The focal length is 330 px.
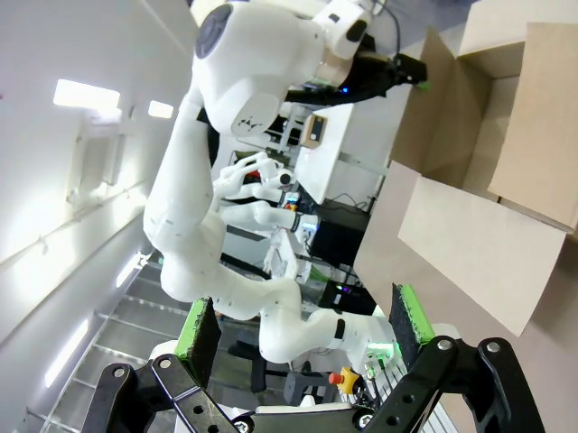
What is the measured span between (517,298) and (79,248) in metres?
2.858

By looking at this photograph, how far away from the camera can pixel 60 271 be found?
2062 mm

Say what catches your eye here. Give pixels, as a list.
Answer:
- box (506, 136)

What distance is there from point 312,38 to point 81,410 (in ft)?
10.333

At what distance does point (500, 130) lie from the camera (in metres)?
0.492

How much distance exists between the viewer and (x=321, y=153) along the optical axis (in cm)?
191.6

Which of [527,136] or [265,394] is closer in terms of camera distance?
[527,136]

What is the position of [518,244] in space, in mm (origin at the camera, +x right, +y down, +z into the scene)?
(261, 23, 311)

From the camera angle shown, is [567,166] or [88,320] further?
[88,320]

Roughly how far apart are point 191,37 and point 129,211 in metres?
2.320

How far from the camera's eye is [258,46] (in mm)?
311

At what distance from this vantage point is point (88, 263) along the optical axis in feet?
8.797

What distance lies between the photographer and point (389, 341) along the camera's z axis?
82.7 centimetres

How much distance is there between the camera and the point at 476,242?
38.8cm

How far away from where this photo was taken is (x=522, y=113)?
299 millimetres

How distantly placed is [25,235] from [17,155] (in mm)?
525

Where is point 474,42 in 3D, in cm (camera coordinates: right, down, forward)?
(32.7, -32.0, 45.3)

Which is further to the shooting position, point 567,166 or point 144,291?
point 144,291
